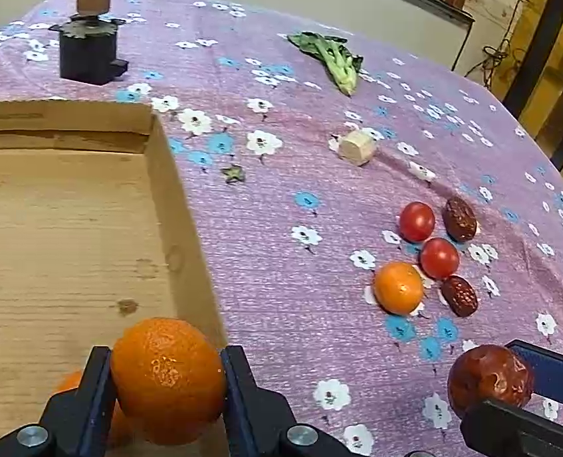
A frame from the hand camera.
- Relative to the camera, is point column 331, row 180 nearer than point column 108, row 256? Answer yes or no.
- No
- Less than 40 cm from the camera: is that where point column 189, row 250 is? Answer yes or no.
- Yes
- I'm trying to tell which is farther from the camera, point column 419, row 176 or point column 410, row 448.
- Point column 419, row 176
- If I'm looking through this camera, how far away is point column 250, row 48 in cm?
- 51.8 cm
